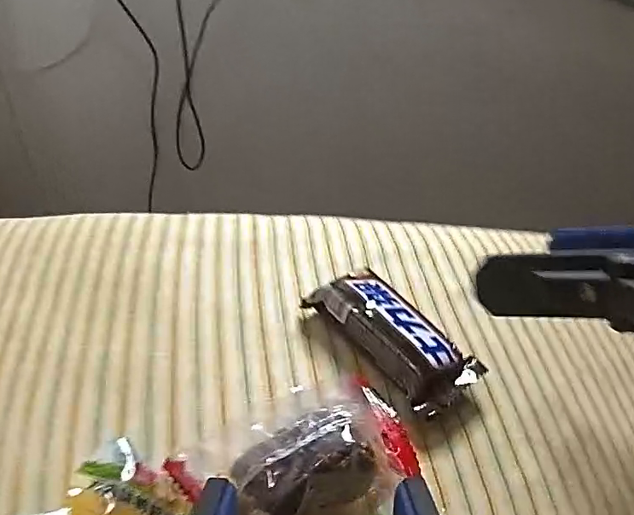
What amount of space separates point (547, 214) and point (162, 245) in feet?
2.022

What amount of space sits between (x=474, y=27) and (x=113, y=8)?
379 millimetres

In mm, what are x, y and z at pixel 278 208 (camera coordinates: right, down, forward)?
(-46, -60, 641)

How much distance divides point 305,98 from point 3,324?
0.432 meters

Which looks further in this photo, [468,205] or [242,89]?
[468,205]

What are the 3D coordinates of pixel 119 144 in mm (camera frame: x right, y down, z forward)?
(-221, -136, 563)

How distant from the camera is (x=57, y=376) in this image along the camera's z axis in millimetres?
183

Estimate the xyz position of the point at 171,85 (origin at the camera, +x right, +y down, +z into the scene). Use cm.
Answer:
(-15.3, -19.0, 53.3)

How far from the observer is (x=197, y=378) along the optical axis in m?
0.194

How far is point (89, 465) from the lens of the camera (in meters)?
0.139

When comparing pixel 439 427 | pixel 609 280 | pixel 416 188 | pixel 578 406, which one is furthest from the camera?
pixel 416 188

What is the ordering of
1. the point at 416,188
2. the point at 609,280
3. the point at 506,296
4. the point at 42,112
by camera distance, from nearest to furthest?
the point at 609,280
the point at 506,296
the point at 42,112
the point at 416,188

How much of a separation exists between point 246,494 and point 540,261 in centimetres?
10.7

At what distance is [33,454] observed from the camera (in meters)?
0.155

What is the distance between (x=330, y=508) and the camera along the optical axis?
13.9 cm

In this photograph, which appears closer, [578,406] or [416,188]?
[578,406]

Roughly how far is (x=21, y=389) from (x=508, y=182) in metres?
0.629

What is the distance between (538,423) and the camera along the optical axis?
0.203 metres

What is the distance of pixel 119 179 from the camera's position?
1.929 feet

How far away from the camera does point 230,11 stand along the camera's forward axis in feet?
1.611

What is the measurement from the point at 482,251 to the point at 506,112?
0.381 meters

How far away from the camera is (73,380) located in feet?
0.600

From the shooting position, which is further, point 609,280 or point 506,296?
point 506,296
